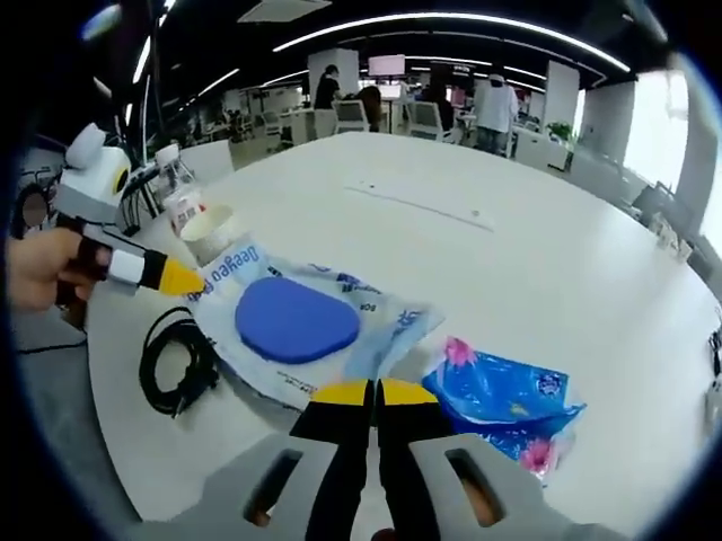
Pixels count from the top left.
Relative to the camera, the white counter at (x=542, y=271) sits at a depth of 261 millimetres.
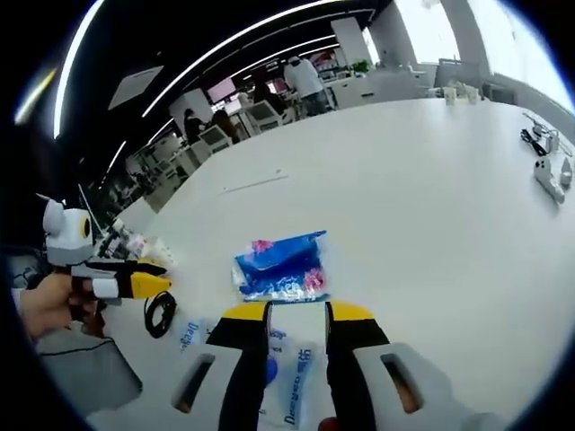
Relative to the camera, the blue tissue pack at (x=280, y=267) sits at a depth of 248 millimetres.
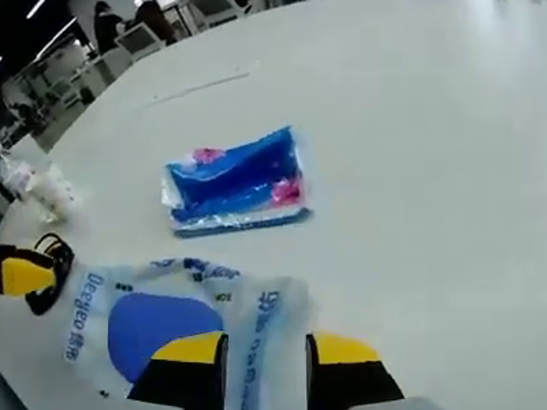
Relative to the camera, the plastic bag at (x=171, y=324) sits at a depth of 185 millimetres.
